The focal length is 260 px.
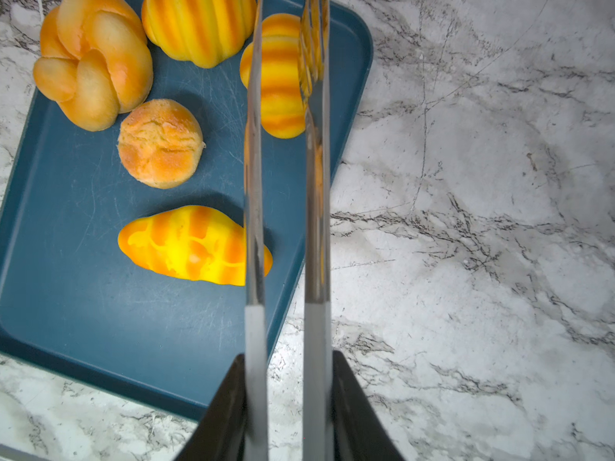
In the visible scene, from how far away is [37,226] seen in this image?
22.0 centimetres

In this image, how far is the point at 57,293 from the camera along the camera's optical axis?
22.6 centimetres

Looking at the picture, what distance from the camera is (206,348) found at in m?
0.245

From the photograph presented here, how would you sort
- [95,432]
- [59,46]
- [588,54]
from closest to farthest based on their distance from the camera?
[59,46] → [95,432] → [588,54]

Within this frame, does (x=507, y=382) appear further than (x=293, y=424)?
Yes

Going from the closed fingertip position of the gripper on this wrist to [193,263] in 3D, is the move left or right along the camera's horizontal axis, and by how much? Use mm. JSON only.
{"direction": "left", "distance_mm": 84}

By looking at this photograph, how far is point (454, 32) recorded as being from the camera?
0.829ft

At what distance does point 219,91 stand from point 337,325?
0.237 meters

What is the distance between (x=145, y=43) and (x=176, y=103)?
0.205ft

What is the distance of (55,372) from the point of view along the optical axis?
8.75 inches

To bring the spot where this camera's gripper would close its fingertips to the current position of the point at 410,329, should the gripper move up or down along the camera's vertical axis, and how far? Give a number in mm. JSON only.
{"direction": "down", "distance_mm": 44}

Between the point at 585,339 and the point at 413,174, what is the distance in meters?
0.239

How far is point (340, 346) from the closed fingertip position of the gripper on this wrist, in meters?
0.183

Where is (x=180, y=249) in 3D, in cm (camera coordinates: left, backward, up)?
(10.1, -19.6, -1.4)

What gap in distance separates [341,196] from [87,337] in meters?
0.274

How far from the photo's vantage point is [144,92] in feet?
0.686

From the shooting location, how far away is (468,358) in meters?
0.280

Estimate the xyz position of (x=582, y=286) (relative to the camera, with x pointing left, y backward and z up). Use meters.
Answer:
(-0.275, -0.286, -0.052)

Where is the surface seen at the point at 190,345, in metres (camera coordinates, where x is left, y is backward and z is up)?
(0.114, -0.243, -0.103)

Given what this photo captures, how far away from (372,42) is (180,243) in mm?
243

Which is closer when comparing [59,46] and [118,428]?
[59,46]

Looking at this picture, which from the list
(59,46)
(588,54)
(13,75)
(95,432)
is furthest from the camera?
(588,54)

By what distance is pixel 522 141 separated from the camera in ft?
0.879

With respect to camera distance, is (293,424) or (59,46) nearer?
(59,46)

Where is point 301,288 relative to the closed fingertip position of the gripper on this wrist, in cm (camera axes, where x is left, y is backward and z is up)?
(0.0, -16.0, -0.5)

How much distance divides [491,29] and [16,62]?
1.466 ft

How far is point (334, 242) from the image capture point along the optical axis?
0.840 feet
